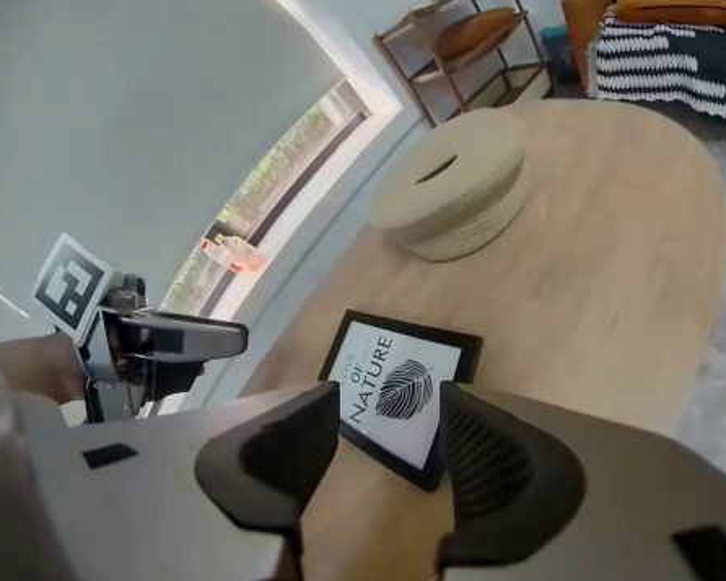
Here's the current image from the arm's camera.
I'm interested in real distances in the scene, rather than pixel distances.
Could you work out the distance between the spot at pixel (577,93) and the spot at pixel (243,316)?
They're about 213.9 centimeters apart.

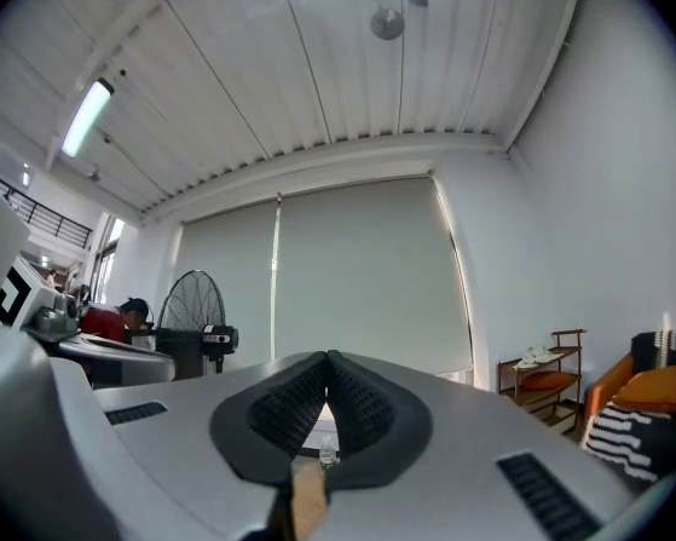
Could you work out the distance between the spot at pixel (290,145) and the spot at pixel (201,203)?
They're about 169.4 centimeters apart.

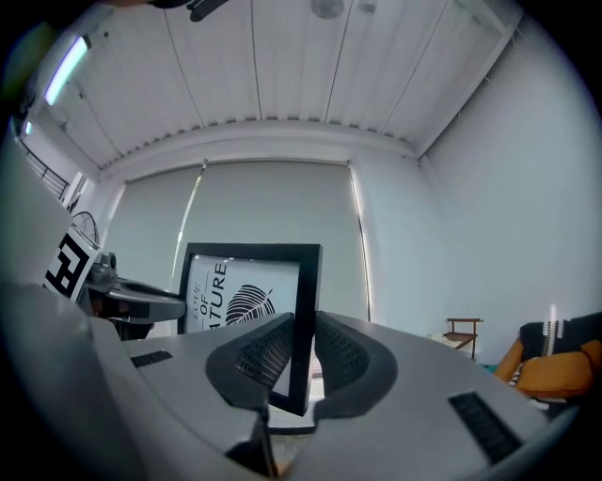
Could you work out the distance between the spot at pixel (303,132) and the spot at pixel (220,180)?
They're about 116.3 centimeters apart.

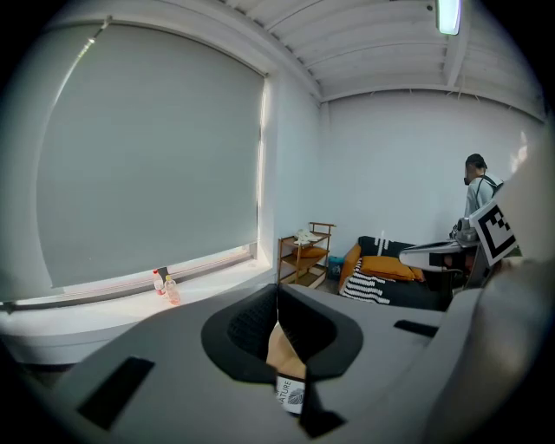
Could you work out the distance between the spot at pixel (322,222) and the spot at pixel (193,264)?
They're about 199.8 centimeters apart.

